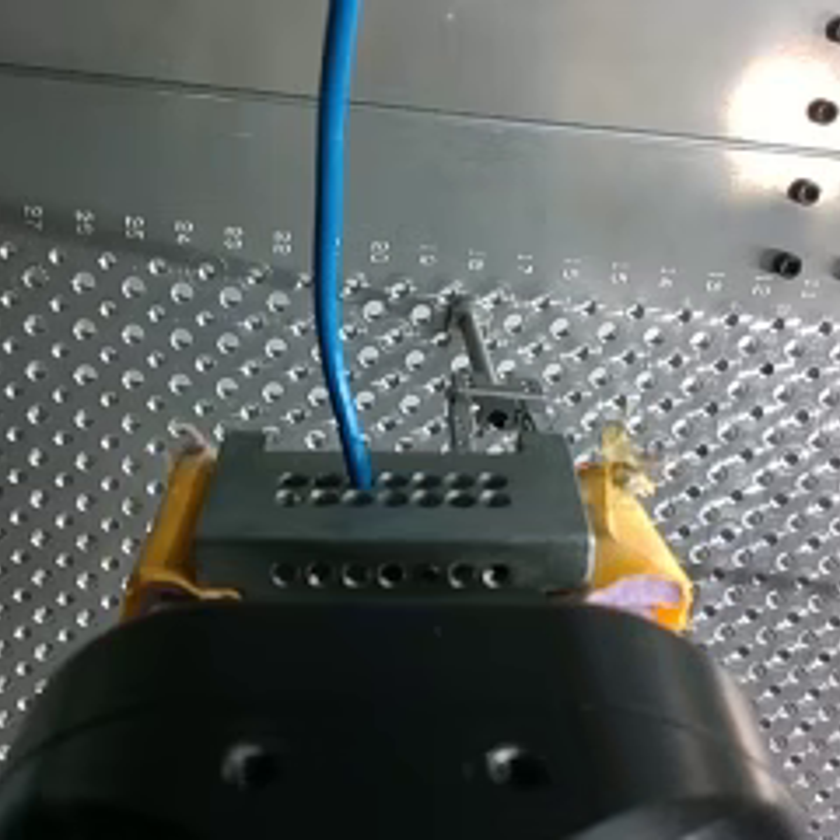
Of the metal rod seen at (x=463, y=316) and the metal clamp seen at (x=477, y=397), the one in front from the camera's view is the metal clamp.
